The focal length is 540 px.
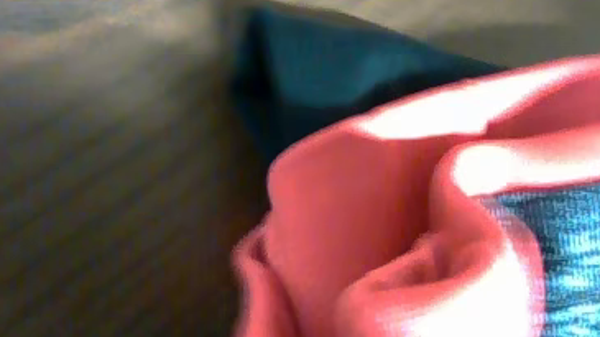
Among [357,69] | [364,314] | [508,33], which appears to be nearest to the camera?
[364,314]

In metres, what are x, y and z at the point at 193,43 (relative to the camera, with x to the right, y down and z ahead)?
(-0.019, -0.023, 0.104)

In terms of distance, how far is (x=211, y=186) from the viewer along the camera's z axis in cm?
10.2

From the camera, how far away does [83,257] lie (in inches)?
3.61

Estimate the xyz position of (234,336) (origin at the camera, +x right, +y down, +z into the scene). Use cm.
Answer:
(-1.2, 3.1, 10.0)

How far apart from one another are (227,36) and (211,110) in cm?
1.5

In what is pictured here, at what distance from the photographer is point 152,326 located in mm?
94

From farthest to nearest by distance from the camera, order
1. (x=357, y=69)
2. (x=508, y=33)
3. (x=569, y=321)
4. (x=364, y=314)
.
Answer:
(x=508, y=33)
(x=357, y=69)
(x=569, y=321)
(x=364, y=314)

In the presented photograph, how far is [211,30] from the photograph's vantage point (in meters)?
0.106

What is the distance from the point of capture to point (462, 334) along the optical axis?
2.59 inches

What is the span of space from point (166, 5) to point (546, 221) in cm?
7.9

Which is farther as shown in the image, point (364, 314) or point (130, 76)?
point (130, 76)

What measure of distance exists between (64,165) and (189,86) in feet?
0.082

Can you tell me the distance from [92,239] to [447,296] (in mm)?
59

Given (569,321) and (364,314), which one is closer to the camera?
(364,314)

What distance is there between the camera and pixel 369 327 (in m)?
0.067

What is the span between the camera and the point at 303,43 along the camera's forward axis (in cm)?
11.0

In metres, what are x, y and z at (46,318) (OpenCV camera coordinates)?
(-0.039, 0.024, 0.089)

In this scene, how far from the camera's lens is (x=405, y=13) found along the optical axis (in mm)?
126

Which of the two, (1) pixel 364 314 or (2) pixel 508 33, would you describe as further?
(2) pixel 508 33

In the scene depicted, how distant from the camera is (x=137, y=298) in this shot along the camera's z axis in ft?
0.309

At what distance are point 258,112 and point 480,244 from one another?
0.051 meters

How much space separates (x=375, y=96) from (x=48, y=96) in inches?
2.38
